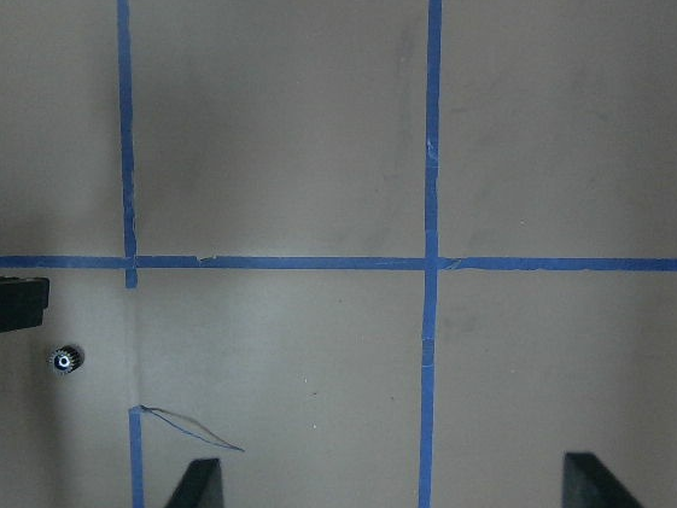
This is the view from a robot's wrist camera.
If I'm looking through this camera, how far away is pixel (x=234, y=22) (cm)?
About 44.4 cm.
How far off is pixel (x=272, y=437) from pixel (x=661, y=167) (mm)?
About 382 mm.
